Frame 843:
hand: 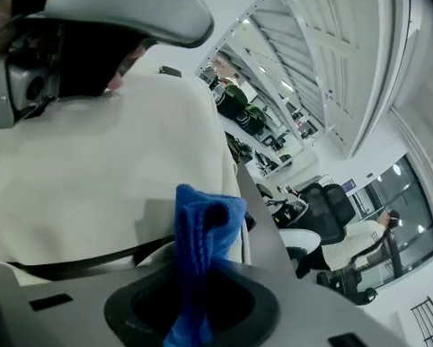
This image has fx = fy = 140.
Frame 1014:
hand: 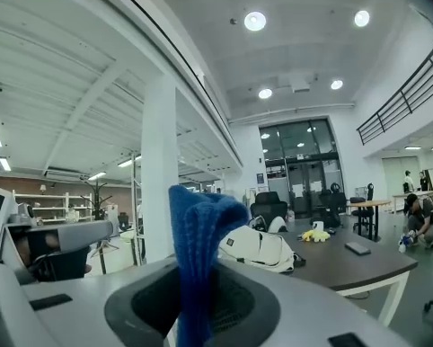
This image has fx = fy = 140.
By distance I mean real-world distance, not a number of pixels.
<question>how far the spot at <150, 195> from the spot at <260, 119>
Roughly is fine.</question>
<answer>The Euclidean distance from the spot at <150, 195> to the spot at <260, 119> measures 6496 mm.</answer>
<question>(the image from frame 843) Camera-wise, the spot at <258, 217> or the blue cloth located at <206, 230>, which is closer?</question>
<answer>The nearer to the camera, of the spot at <258, 217> and the blue cloth located at <206, 230>, is the blue cloth located at <206, 230>.</answer>
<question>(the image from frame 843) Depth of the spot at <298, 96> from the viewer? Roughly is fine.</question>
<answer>The camera sees the spot at <298, 96> at a depth of 1775 mm.</answer>
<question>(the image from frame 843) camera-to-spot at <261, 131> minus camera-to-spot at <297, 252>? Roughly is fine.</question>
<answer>The camera's distance to the spot at <261, 131> is greater than its distance to the spot at <297, 252> by 844 mm.</answer>
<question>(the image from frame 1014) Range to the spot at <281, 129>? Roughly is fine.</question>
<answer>The distance between the camera and the spot at <281, 129> comes out to 6273 mm.</answer>
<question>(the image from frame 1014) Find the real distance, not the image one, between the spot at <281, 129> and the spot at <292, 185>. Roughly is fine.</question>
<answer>The segment joining the spot at <281, 129> and the spot at <292, 185> has a length of 2651 mm.</answer>
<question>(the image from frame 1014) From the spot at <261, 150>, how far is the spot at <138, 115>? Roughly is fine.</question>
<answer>A straight line from the spot at <261, 150> to the spot at <138, 115> would be 5308 mm long.</answer>
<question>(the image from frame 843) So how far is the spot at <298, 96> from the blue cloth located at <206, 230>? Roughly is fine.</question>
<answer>The spot at <298, 96> and the blue cloth located at <206, 230> are 2398 mm apart.</answer>
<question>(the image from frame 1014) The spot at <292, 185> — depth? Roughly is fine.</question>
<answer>The spot at <292, 185> sits 5712 mm from the camera.</answer>
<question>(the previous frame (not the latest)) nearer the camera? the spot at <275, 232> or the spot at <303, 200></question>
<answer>Between the spot at <275, 232> and the spot at <303, 200>, the one more in the foreground is the spot at <275, 232>.</answer>
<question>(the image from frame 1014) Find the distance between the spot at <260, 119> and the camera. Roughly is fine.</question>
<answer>The depth at the spot at <260, 119> is 6255 mm.</answer>
